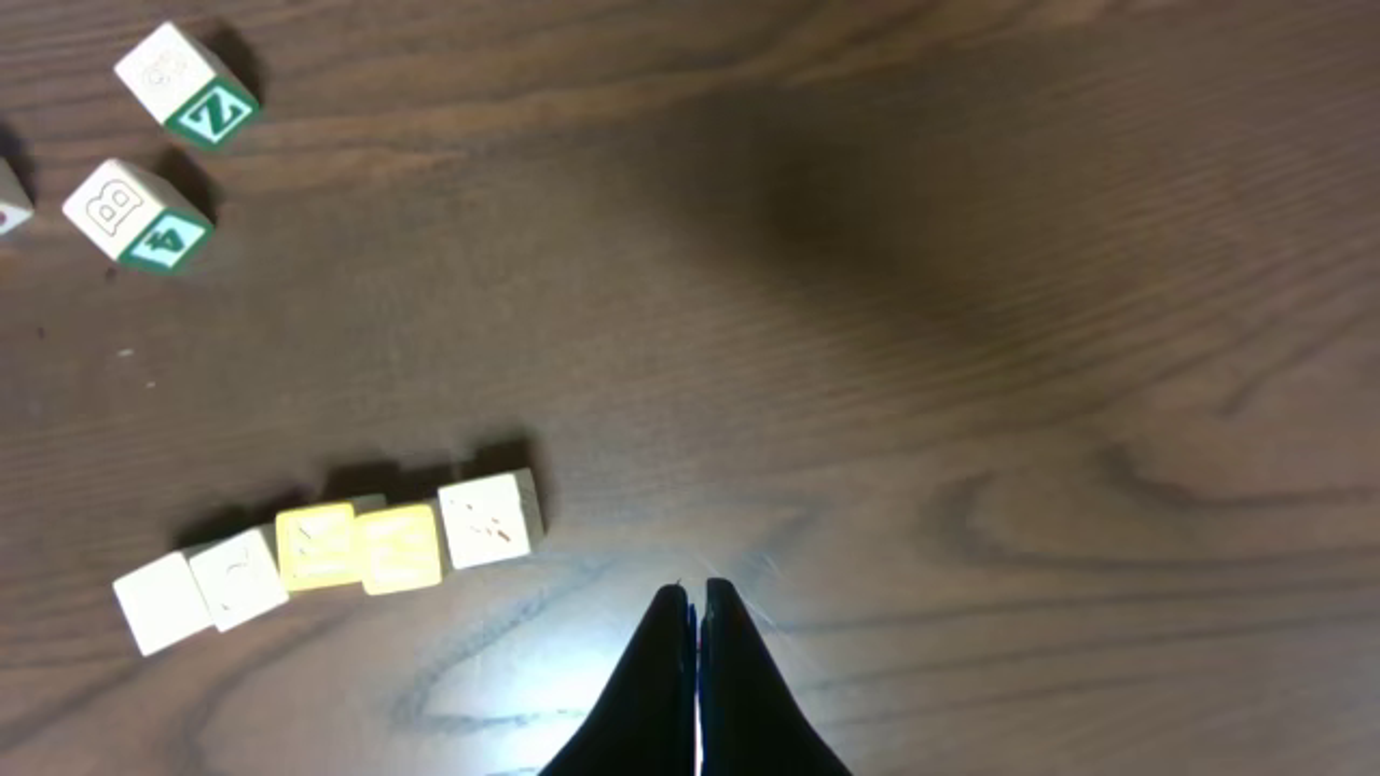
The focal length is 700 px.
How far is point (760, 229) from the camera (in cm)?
29.6
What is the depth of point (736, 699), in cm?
6.5
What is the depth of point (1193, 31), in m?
0.298
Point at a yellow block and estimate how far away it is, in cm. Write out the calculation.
Location: (395, 531)
Endpoints: (391, 510), (405, 589)
Size in pixels = √((405 - 391)² + (589 - 510)²) = 80 px
Actual size ≈ 3.0 cm
Distance from the camera = focal length × actual size / size in pixels = 700 × 3.0 / 80 = 26.2 cm
